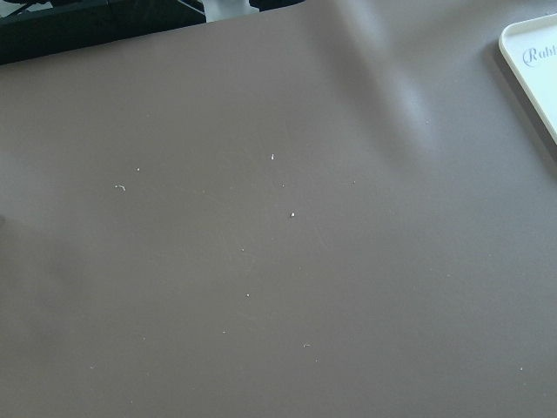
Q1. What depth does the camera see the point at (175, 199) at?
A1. about 431 millimetres

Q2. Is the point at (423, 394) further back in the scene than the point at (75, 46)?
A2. no

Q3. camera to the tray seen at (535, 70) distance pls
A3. about 519 millimetres

